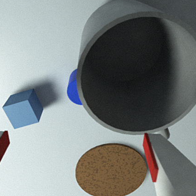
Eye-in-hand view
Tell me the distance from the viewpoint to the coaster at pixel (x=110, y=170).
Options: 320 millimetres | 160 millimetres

320 millimetres

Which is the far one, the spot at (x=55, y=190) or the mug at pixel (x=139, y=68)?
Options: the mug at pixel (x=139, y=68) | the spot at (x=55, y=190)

the spot at (x=55, y=190)

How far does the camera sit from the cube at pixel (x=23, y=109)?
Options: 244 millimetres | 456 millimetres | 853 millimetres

244 millimetres

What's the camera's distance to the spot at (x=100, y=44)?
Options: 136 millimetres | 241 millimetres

241 millimetres

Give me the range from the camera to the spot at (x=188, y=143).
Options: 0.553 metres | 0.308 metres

0.308 metres

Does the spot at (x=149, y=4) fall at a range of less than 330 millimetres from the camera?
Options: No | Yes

Yes

